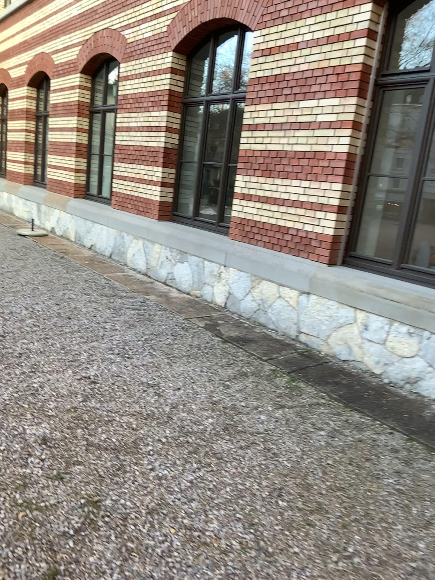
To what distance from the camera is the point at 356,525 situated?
7.64 feet

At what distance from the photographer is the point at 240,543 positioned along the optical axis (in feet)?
6.99

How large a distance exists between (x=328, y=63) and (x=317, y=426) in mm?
3344

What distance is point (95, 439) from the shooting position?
9.12 feet

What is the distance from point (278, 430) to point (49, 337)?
2.25m

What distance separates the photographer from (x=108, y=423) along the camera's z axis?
297cm

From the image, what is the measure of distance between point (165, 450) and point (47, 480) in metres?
0.66

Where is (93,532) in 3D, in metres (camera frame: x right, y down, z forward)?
(-0.54, 1.08, 2.09)

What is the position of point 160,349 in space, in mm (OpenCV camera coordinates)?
(-500, 585, 4312)

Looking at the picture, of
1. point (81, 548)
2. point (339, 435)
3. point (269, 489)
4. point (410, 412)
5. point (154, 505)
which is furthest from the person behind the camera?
point (410, 412)

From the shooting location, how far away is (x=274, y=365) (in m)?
4.24

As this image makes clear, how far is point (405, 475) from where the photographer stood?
9.04 ft

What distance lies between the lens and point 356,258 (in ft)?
15.7

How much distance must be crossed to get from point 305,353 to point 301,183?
1.71m

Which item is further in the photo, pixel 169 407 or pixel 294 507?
pixel 169 407

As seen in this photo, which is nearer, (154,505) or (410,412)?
(154,505)

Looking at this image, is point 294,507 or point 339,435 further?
point 339,435

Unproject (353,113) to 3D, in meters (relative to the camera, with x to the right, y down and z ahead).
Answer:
(1.27, -1.58, 4.46)

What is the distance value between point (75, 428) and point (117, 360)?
3.61 feet

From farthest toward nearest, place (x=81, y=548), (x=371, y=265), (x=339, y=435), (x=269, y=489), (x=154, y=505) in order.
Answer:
(x=371, y=265)
(x=339, y=435)
(x=269, y=489)
(x=154, y=505)
(x=81, y=548)

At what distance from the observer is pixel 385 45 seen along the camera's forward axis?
14.3 feet

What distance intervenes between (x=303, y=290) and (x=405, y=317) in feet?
3.67

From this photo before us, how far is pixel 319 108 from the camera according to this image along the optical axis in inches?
184
